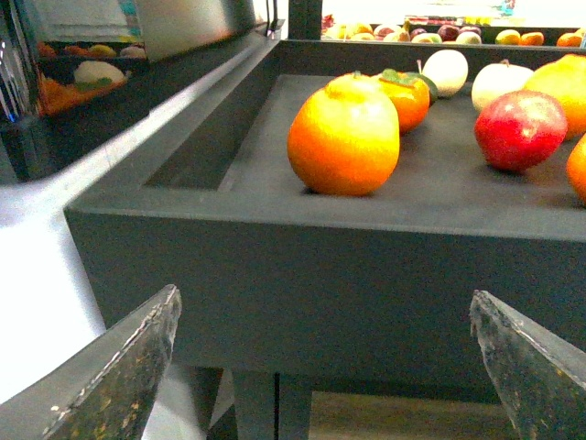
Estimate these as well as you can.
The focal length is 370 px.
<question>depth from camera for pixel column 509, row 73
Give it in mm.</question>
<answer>452</answer>
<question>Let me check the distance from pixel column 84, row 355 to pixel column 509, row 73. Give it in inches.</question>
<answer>21.1</answer>
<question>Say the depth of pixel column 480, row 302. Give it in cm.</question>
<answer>9.4</answer>
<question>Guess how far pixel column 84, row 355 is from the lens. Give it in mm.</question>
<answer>70</answer>
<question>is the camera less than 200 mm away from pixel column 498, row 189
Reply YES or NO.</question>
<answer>NO</answer>
